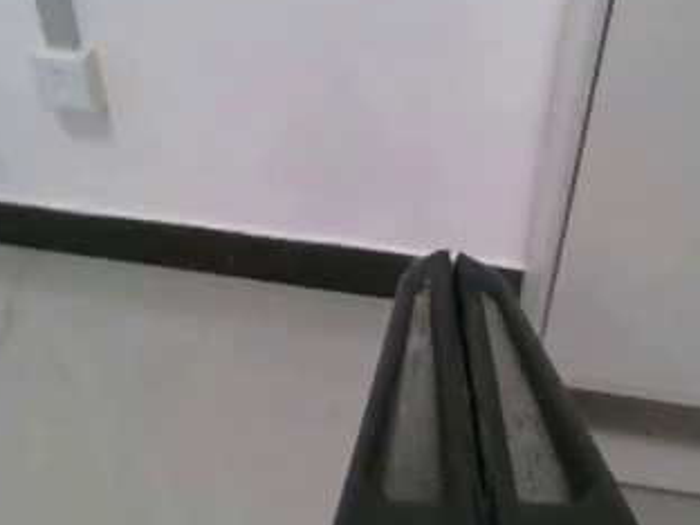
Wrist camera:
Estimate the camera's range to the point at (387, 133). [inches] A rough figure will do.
29
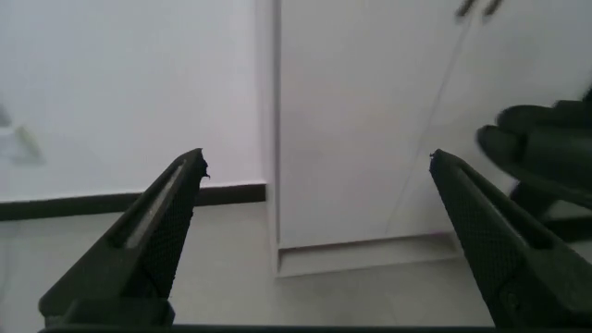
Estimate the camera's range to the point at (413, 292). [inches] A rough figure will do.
25
